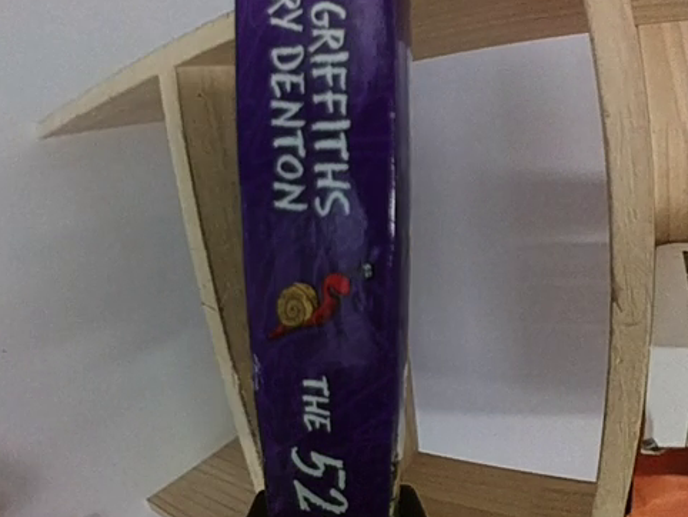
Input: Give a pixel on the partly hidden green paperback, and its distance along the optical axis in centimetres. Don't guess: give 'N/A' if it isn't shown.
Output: N/A
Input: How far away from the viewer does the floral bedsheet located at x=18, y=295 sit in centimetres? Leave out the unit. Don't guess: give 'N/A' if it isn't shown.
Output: N/A
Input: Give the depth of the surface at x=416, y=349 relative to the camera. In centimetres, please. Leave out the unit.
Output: 62.3
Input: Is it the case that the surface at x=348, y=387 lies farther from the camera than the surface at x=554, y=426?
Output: no
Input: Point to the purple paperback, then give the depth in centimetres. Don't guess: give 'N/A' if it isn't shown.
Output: x=321, y=204, 6.2cm
